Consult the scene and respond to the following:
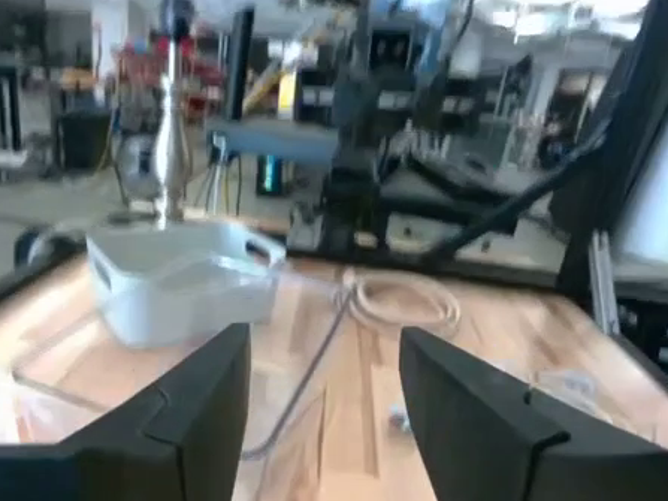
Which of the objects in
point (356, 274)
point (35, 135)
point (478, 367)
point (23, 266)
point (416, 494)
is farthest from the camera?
point (35, 135)

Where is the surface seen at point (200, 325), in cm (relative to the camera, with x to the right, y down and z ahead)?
(-14.0, 7.9, 49.5)

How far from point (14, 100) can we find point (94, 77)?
0.722 metres

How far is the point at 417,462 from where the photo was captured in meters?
0.375

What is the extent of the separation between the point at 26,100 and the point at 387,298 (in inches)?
178.30

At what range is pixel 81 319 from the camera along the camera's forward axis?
19.26 inches

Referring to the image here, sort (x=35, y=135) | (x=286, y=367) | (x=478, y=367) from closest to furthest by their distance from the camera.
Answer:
(x=478, y=367) → (x=286, y=367) → (x=35, y=135)

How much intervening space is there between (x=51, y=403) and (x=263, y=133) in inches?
40.06

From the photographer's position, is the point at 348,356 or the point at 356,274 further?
the point at 356,274

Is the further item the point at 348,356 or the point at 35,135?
the point at 35,135

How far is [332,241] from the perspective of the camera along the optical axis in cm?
77.7

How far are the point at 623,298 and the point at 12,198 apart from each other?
12.576ft

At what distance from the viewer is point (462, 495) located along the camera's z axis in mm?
79

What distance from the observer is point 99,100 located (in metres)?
4.317

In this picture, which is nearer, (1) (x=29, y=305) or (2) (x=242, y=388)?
(2) (x=242, y=388)

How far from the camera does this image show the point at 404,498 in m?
0.340

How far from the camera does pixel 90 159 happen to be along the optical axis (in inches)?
166.23

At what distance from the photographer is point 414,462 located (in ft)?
1.228

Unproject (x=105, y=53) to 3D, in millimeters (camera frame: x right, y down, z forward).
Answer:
(-2071, -1789, 4205)

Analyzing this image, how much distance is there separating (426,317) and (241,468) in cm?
35.5

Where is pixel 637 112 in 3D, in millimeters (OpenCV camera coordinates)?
(439, -200, 756)

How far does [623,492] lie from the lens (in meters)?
0.048

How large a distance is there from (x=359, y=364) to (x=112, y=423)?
442 millimetres
